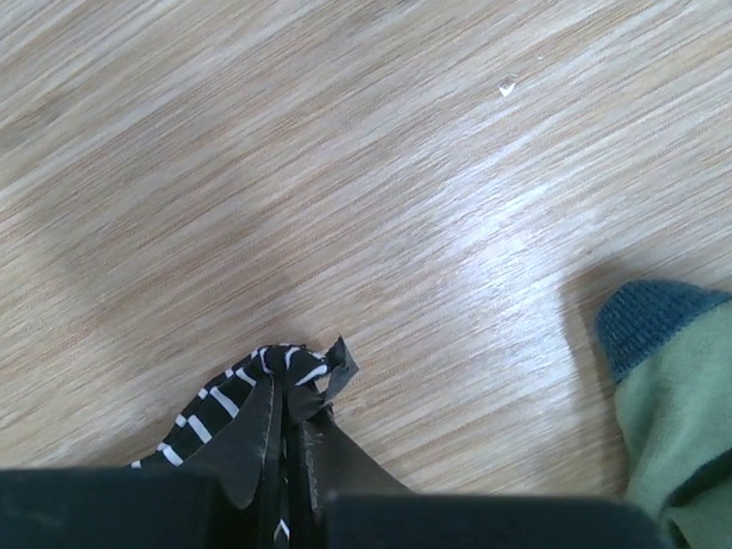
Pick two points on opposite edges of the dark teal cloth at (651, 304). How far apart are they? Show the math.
Real size ≈ 1.5 cm
Edge pixels: (634, 281), (673, 334)
Apparent size = sqrt((673 - 634)^2 + (334 - 281)^2) = 66 px
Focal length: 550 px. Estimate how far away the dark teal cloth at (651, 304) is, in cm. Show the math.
Distance = focal length * real size / apparent size = 550 * 1.5 / 66 = 12.5 cm
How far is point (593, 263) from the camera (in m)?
0.141
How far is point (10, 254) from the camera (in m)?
0.147
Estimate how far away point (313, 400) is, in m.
0.122
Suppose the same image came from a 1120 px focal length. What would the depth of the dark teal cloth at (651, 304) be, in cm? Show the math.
Distance = focal length * real size / apparent size = 1120 * 1.5 / 66 = 25.5 cm
